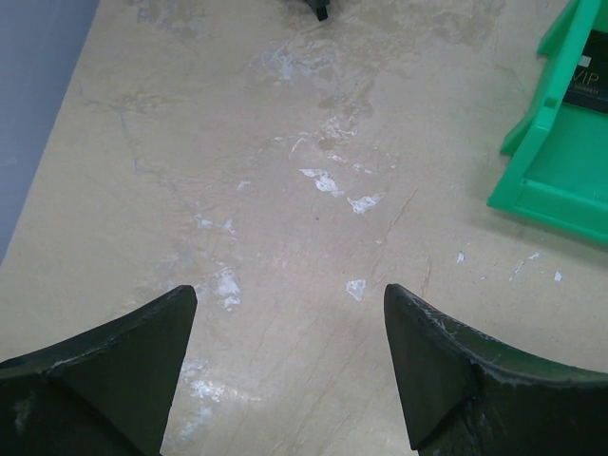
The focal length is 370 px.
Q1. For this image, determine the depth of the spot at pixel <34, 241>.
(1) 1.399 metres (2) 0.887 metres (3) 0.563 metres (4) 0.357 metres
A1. (4) 0.357 metres

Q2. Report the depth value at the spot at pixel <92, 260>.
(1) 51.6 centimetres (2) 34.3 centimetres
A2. (2) 34.3 centimetres

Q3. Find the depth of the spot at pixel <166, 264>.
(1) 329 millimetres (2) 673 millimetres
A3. (1) 329 millimetres

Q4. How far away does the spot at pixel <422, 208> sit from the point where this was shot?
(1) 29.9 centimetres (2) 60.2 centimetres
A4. (1) 29.9 centimetres

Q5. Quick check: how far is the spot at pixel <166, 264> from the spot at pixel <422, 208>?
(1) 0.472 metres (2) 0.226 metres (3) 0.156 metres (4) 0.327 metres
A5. (2) 0.226 metres

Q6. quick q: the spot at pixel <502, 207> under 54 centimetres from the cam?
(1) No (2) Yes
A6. (2) Yes

